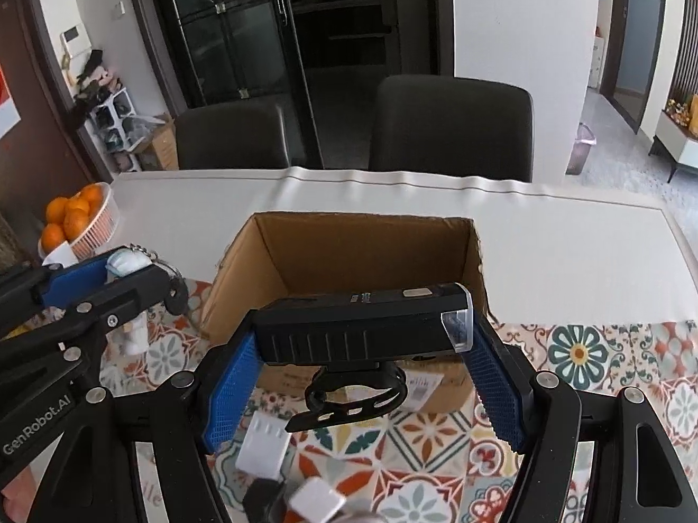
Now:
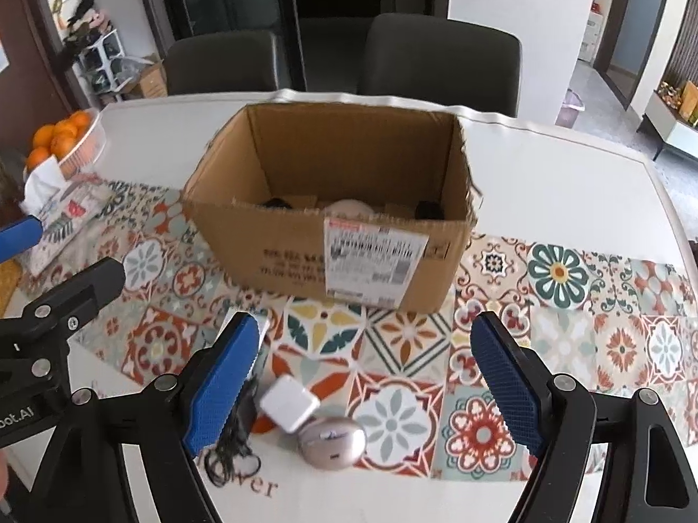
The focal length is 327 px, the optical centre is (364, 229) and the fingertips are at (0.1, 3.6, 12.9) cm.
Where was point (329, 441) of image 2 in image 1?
out of view
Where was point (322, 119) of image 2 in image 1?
[333, 228]
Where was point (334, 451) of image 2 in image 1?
out of view
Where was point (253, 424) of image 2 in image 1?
[284, 517]
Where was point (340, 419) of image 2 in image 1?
[366, 514]
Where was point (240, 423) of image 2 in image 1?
out of view
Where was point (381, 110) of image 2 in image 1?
[395, 220]
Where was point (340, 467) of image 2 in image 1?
out of view
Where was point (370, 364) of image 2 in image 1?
[393, 462]
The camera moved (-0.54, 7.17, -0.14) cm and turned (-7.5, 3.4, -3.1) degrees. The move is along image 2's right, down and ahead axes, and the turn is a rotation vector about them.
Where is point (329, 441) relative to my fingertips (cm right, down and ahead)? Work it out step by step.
In image 1: out of view, so can't triangulate
Estimated depth ≈ 24.0 cm
Right of the camera ≈ -3.0 cm
Down from the camera ≈ 18.5 cm
From the fingertips = (right, down, depth) - fingertips = (-3.0, 18.5, 24.0) - (0.1, 3.6, 12.9) = (-3.1, 14.9, 11.1) cm
If I closed now, would that point be between the fingertips? no
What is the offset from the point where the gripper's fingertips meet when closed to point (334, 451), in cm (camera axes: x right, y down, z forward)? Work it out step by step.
In image 1: out of view, so can't triangulate
Estimated depth ≈ 23.5 cm
Right of the camera ≈ -2.5 cm
Down from the camera ≈ 19.3 cm
From the fingertips = (right, down, depth) - fingertips = (-2.5, 19.3, 23.5) - (0.1, 3.6, 12.9) = (-2.6, 15.7, 10.6) cm
If I closed now, would that point be between the fingertips? no
